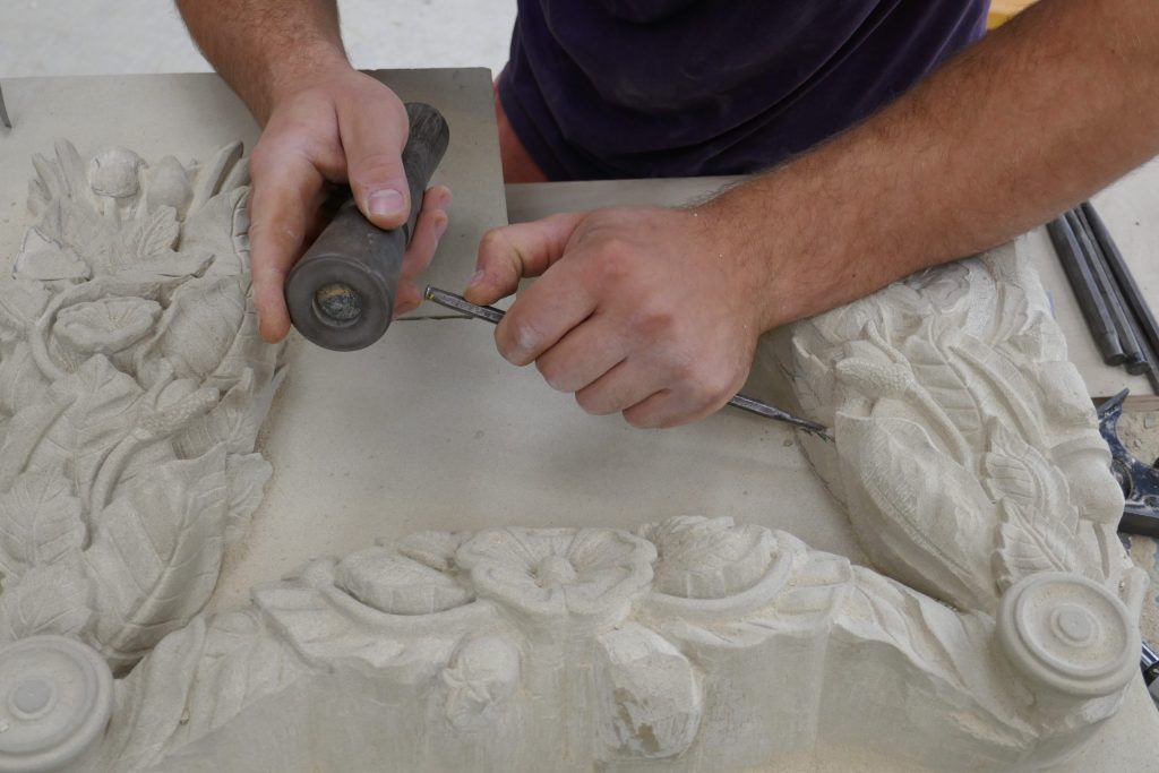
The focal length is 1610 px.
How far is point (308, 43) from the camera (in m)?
0.847
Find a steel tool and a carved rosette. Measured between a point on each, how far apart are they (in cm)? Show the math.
Steel tool: pixel (735, 401), depth ~ 75.1 cm
Carved rosette: pixel (560, 573), depth ~ 67.1 cm
Gap in the image plane ~ 10.7 cm
Depth gap = 75.1 - 67.1 = 8.0 cm
Distance = sqrt(gap in the image plane**2 + depth gap**2) = sqrt(10.7**2 + 8.0**2) = 13.4 cm
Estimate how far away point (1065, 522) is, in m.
0.695
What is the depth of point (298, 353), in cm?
80.0
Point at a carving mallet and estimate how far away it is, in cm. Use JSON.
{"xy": [365, 255], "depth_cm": 65.7}
